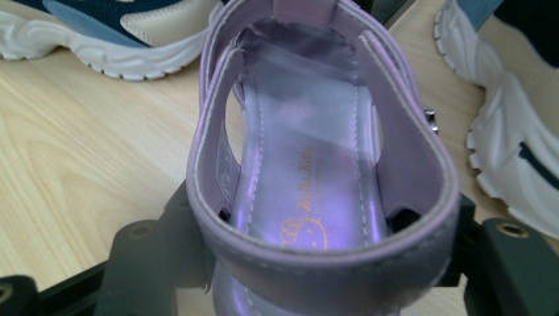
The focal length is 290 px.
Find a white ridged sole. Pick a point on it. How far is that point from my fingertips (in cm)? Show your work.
Where the fingertips would meet: at (301, 174), depth ≈ 11.2 cm
White ridged sole: at (506, 125), depth ≈ 13.7 cm
Forward = object depth − fingertip depth = 13.7 − 11.2 = 2.5 cm
Right of the fingertips ≈ 10.1 cm
Down from the fingertips ≈ -2.2 cm
Total distance = √(forward² + right² + down²) = √(2.5² + 10.1² + (-2.2)²) = 10.6 cm
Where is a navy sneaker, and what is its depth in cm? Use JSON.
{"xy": [135, 37], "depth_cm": 18.6}
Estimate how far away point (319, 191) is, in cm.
9.3
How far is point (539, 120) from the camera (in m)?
0.123
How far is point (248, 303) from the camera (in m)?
0.075
